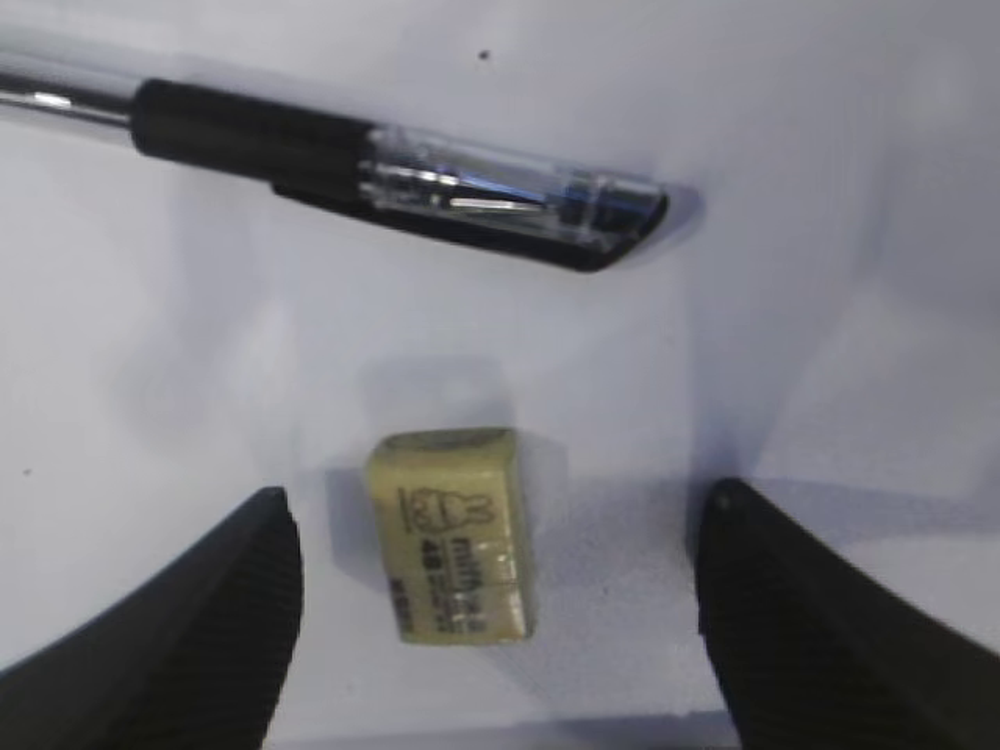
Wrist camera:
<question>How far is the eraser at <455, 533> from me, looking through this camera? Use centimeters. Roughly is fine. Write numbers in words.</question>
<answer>eleven centimetres</answer>
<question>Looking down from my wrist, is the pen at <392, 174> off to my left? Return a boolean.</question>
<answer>true</answer>
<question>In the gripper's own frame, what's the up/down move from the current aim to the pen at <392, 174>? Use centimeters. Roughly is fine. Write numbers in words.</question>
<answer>up by five centimetres</answer>
